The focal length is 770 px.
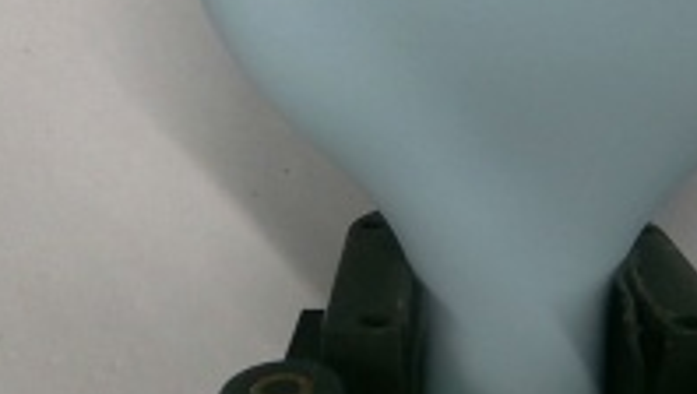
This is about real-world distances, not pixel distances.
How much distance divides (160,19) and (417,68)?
0.06 metres

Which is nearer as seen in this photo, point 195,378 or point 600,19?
point 600,19

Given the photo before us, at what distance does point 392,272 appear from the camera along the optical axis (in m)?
0.08

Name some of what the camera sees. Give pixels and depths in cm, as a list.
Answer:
- hairbrush [522,26]: 7.0 cm

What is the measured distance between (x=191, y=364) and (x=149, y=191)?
0.03 m

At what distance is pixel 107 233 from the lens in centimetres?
11.4

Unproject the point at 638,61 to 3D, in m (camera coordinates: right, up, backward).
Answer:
(0.028, 0.013, -0.071)

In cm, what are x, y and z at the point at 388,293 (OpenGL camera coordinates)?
(0.4, -1.0, -7.9)

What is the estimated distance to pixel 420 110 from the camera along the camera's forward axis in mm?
74

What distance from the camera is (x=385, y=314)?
0.08m

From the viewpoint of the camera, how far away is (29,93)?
0.12m

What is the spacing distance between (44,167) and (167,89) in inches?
0.82

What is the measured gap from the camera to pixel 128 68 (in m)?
0.12

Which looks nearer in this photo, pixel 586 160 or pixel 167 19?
pixel 586 160

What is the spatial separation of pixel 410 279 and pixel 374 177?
12 mm

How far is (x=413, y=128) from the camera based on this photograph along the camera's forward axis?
0.07 metres

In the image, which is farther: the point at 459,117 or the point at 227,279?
the point at 227,279

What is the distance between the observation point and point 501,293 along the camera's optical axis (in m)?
0.08
